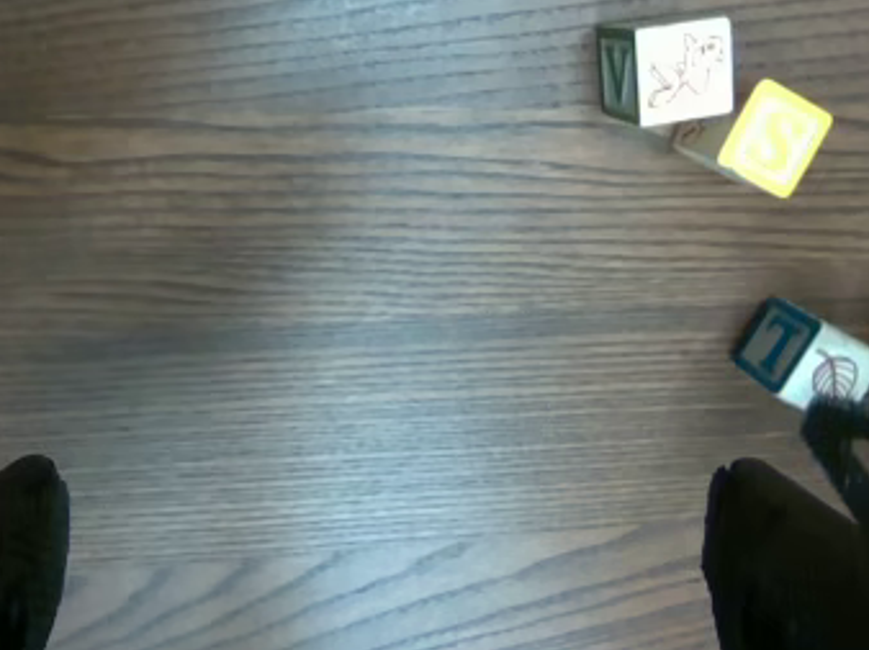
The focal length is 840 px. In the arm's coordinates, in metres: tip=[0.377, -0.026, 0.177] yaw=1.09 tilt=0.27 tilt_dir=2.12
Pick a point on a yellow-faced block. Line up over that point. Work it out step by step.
Yellow-faced block: pixel (782, 127)
Going straight down, the gripper lands at: (293, 187)
Offset right in the image: about 0.150 m
Offset up in the image: about 0.023 m
Image right, in the arm's axes = (cos(yaw), sin(yaw)) = (cos(1.09), sin(1.09)) = (0.462, 0.887)
Image up, in the arm's axes = (-sin(yaw), cos(yaw)) = (-0.887, 0.462)
Move = offset right * image right + offset up * image up = 0.150 * (0.462, 0.887) + 0.023 * (-0.887, 0.462) = (0.049, 0.144) m
Target = tip + move = (0.377, -0.026) + (0.049, 0.144) = (0.426, 0.118) m
Distance to move = sqrt(0.049^2 + 0.144^2) = 0.152 m
Lined up to begin with (within 0.02 m)? 0.152 >= 0.02, so no
